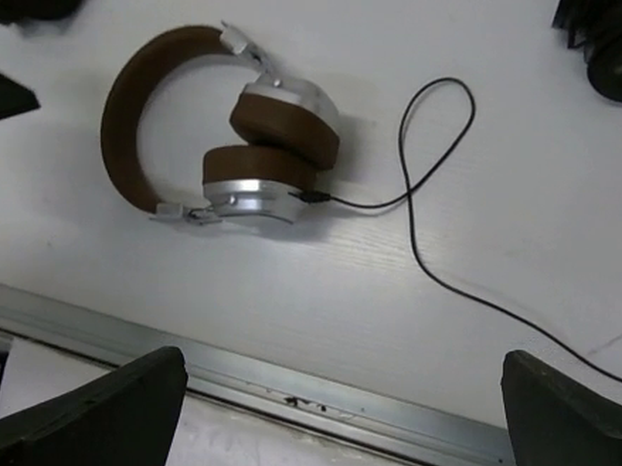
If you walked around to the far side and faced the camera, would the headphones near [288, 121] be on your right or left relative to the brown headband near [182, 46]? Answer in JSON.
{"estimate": "left"}
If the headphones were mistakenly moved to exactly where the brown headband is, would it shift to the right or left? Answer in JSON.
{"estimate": "left"}
